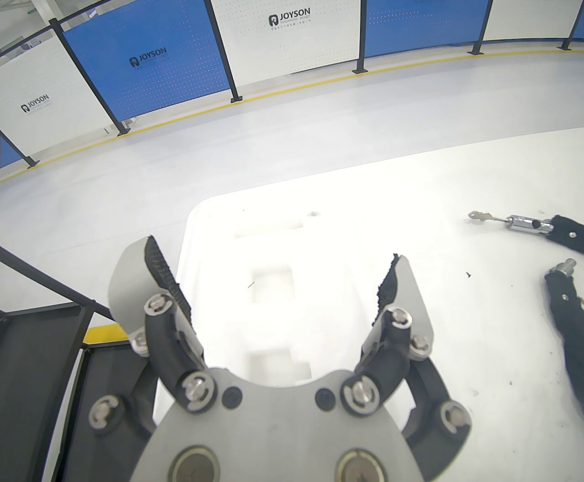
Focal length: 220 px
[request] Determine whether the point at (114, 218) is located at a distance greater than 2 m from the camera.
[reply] nope
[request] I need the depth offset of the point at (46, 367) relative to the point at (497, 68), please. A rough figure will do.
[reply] around -1.4 m
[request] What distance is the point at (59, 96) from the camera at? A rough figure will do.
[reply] around 2.0 m
